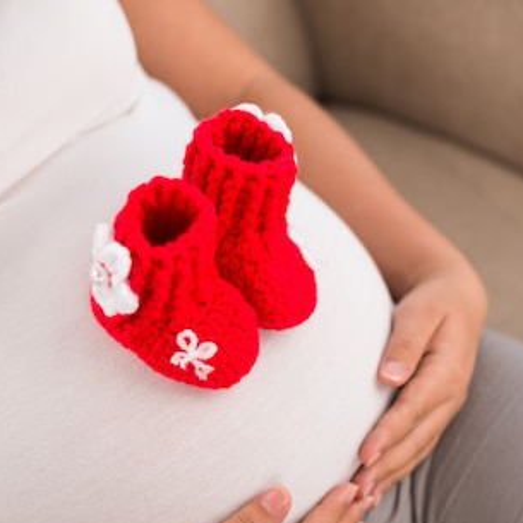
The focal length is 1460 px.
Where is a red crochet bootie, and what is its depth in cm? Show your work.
Location: (254, 211)
Opposite edges: (227, 110), (285, 328)
Apparent size = √((285 - 227)² + (328 - 110)²) = 226 px
Real size ≈ 10.5 cm
Distance = focal length × real size / apparent size = 1460 × 10.5 / 226 = 67.8 cm
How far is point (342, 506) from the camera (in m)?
0.723
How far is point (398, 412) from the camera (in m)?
0.744
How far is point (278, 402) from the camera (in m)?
0.712
